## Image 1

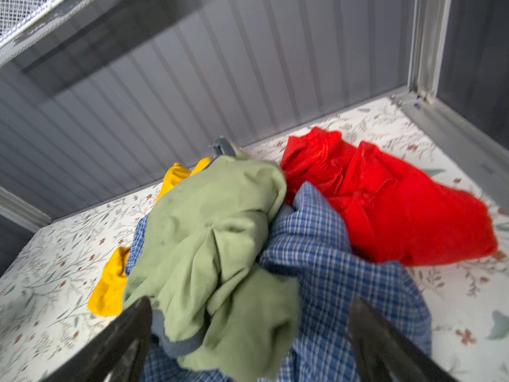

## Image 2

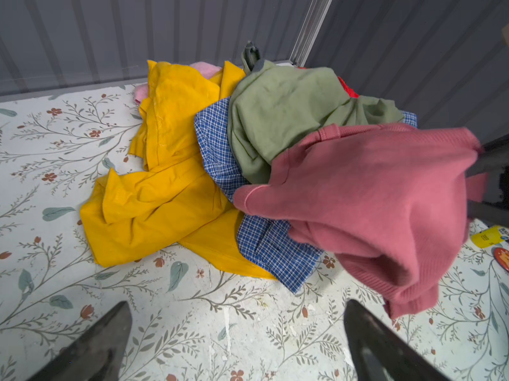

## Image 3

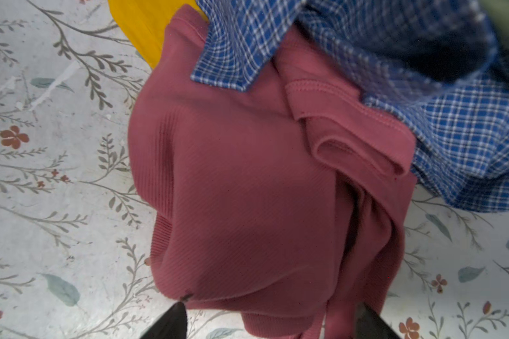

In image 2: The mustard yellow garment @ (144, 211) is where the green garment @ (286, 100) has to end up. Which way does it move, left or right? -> Left
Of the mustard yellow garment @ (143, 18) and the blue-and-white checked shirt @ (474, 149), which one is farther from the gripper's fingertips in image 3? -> The mustard yellow garment
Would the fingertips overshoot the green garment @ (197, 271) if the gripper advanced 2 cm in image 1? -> No
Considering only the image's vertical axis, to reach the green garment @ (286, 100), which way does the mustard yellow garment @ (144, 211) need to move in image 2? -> Up
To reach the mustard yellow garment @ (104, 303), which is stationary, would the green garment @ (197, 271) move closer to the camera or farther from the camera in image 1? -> Farther
